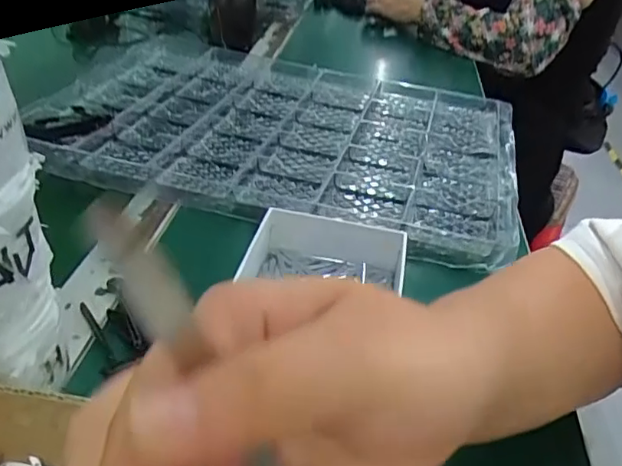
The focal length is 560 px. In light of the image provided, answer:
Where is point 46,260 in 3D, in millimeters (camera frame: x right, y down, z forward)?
(-131, 14, 277)

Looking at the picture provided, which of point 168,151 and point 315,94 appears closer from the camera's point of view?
point 168,151

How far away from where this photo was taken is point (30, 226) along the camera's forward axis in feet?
0.843

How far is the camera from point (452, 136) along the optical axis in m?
0.595

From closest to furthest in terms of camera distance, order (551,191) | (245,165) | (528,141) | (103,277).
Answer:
(103,277) → (245,165) → (528,141) → (551,191)

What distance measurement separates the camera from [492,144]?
23.00 inches

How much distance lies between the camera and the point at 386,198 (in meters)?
0.476

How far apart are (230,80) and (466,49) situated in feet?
1.518

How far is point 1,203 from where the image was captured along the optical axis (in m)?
0.230

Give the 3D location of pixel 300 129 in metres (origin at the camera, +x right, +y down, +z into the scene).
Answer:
(-0.011, -0.105, 0.572)

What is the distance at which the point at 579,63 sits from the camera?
3.199 feet

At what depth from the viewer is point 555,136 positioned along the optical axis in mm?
1059

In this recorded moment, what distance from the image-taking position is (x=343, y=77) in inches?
26.50

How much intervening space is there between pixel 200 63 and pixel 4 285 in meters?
0.507

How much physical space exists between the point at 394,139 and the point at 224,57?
0.858 feet

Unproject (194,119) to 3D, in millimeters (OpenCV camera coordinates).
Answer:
(-116, -114, 563)

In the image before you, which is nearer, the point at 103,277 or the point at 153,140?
the point at 103,277

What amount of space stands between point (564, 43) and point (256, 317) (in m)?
0.913

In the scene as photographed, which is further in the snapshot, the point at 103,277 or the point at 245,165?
the point at 245,165

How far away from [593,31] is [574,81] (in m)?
0.089

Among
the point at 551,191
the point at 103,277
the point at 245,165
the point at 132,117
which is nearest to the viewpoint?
the point at 103,277

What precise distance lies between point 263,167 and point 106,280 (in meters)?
0.172

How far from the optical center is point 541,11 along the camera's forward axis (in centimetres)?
85.0
